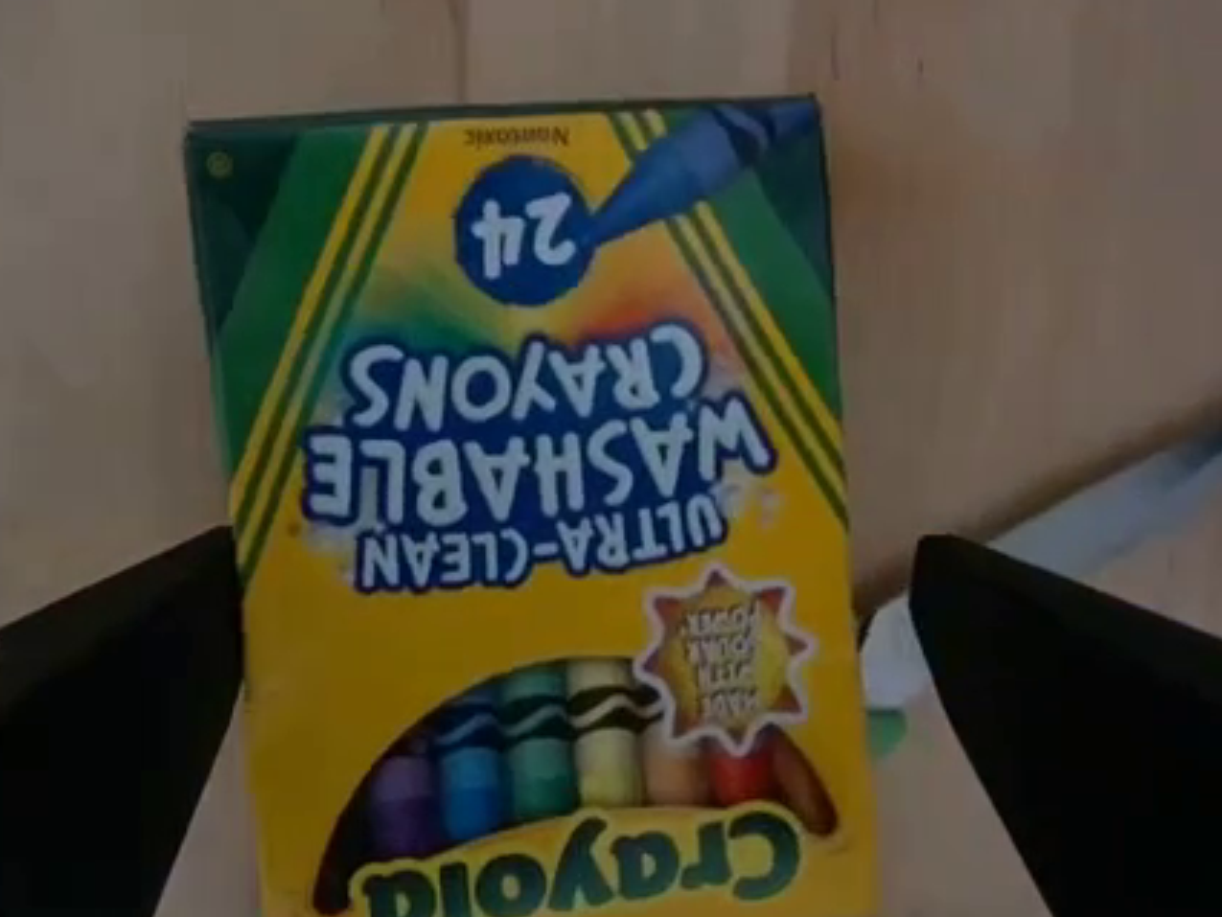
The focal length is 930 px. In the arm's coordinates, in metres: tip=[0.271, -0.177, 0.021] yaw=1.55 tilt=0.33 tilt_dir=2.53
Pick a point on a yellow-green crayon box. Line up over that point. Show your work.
Yellow-green crayon box: pixel (553, 498)
Going straight down, the gripper lands at: (601, 583)
Error right in the picture ~ -0.006 m
Error up in the picture ~ 0.011 m
Picture right, in the arm's axes = (cos(yaw), sin(yaw)) = (cos(1.55), sin(1.55)) = (0.021, 1.000)
Picture up, in the arm's axes = (-sin(yaw), cos(yaw)) = (-1.000, 0.021)
Move = error right * picture right + error up * picture up = -0.006 * (0.021, 1.000) + 0.011 * (-1.000, 0.021) = (-0.011, -0.006) m
Goal = tip + move = (0.271, -0.177) + (-0.011, -0.006) = (0.260, -0.183) m
Length of the move = sqrt((-0.011)**2 + (-0.006)**2) = 0.013 m
Lined up to begin with (within 0.02 m)? 0.013 < 0.02, so yes
